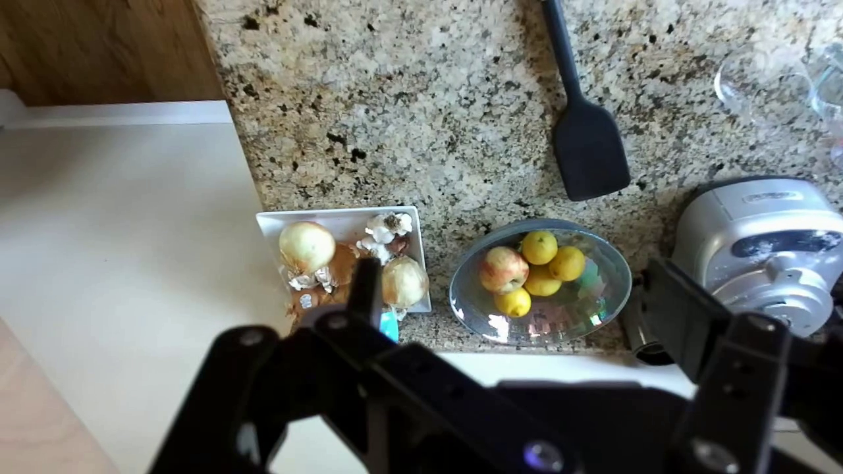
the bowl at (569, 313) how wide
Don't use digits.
twenty-nine centimetres
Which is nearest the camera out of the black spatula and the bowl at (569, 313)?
the black spatula
